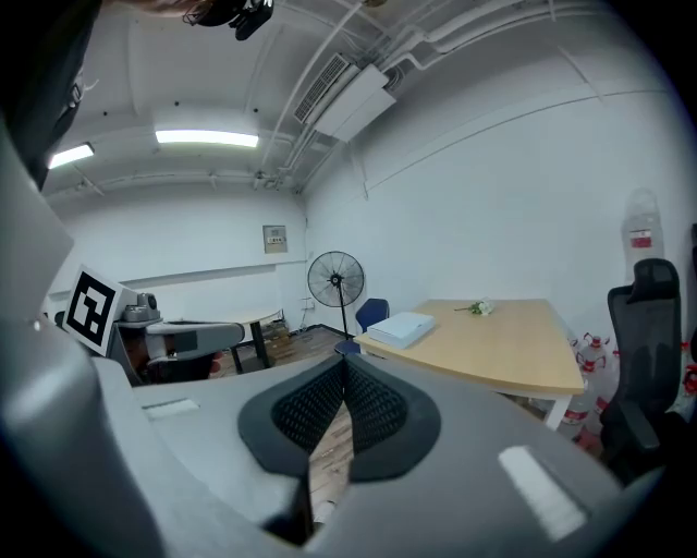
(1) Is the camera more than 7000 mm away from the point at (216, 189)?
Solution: No
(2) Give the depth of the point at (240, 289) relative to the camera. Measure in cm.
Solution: 340 cm or so.
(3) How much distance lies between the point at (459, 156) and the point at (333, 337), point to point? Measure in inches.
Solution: I get 151 in.
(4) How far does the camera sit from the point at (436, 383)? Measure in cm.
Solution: It's 6 cm away.
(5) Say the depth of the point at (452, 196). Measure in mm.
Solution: Around 1556 mm.
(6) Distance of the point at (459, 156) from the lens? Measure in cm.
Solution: 139 cm.
